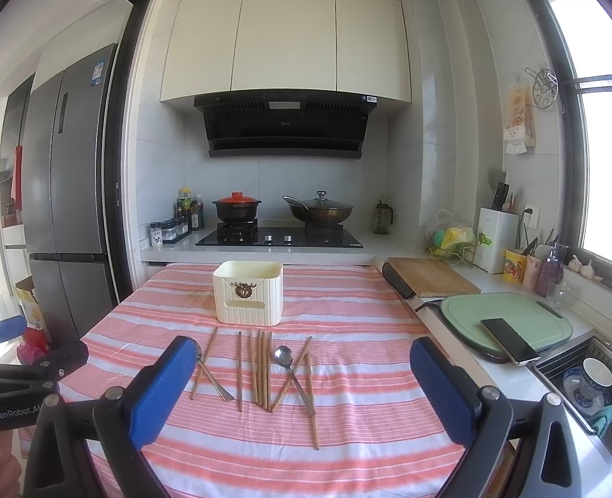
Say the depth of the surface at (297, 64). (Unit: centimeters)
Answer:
102.1
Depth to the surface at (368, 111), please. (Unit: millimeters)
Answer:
1194
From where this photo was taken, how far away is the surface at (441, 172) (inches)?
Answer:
42.0
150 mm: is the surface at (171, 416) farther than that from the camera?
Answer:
Yes.
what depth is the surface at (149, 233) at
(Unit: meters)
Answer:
1.081
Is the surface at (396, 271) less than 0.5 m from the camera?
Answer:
No.
